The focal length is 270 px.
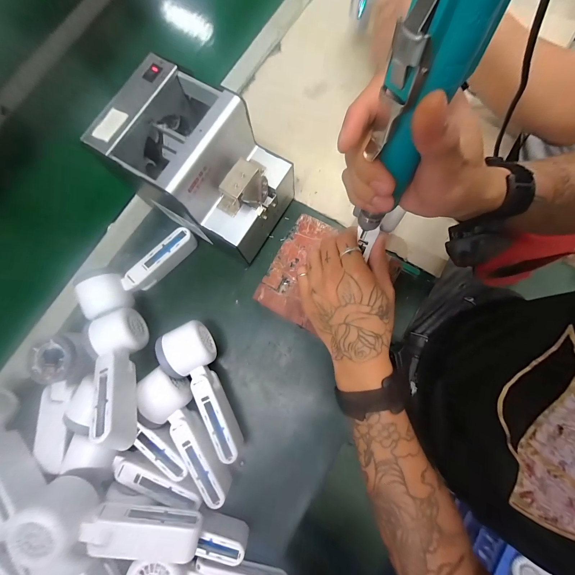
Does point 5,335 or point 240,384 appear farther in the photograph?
point 5,335

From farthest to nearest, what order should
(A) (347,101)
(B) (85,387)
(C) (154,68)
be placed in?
(A) (347,101)
(B) (85,387)
(C) (154,68)

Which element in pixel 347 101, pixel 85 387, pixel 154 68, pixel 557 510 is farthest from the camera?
pixel 347 101

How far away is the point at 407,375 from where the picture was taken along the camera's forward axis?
1.543 ft

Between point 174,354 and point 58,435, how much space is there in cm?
18.2

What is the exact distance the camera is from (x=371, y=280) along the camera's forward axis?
0.856 ft

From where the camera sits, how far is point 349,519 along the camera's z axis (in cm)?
97.5

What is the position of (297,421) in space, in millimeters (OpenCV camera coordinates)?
(13, 172, 352)

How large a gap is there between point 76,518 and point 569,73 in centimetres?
69.3

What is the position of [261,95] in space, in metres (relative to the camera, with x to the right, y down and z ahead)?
(-0.042, -0.307, 0.438)

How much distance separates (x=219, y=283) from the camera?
39.1 cm

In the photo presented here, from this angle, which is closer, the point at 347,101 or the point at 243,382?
the point at 243,382

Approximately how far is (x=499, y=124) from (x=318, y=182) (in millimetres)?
270

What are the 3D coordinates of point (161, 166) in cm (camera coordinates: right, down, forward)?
(-15.5, -14.8, 33.6)

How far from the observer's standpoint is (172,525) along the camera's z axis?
26.8cm

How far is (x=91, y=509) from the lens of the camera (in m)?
0.26

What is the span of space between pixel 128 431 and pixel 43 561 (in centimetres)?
11.8

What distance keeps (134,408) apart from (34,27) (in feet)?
4.62

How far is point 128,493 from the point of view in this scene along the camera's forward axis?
0.979 ft

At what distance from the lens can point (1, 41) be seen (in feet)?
3.08

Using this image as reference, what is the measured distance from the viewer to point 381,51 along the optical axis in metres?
0.40

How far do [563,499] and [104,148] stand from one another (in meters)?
0.48

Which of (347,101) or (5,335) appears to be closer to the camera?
(347,101)
